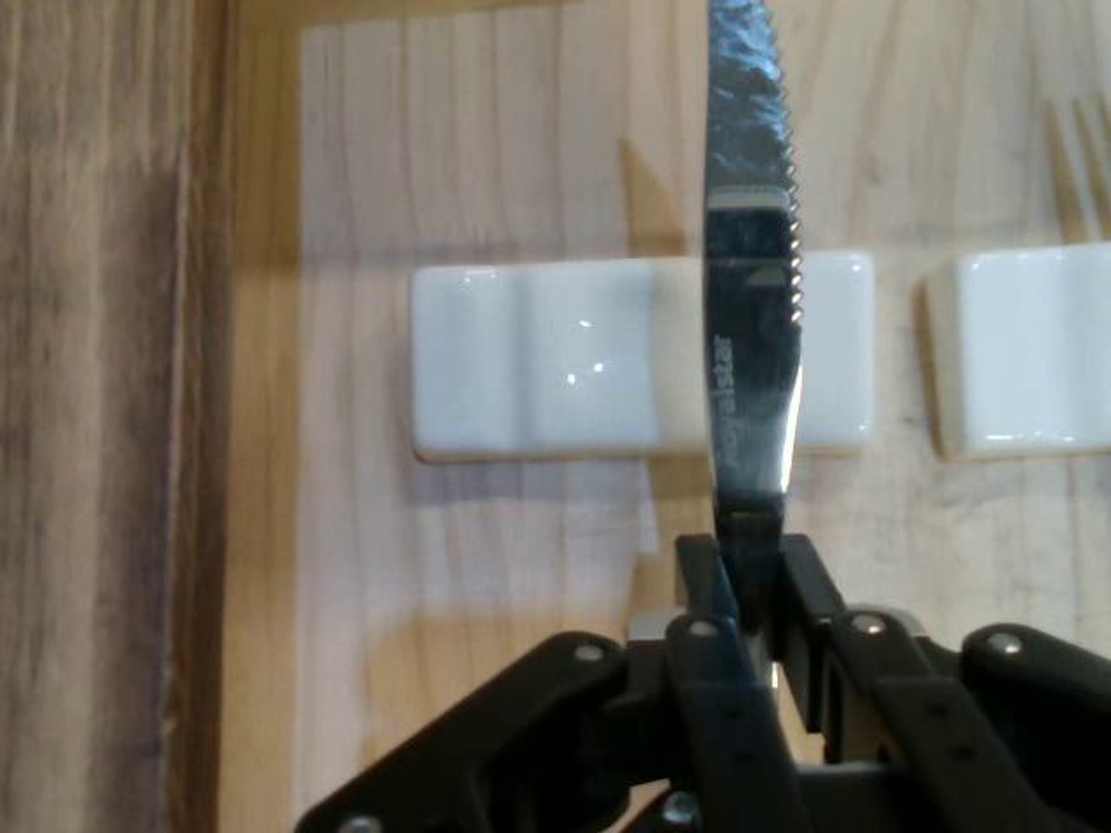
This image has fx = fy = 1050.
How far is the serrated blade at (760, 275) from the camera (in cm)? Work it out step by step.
Real span ≈ 1.5 cm
Edges: (703, 277), (796, 275)
Span in the image = √((796 - 703)² + (277 - 275)²) = 93 px
Depth = focal length × real span / span in the image = 1050 × 1.5 / 93 = 16.9 cm
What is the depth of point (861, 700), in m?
0.120
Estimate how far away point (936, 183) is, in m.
0.250
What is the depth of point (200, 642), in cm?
15.1
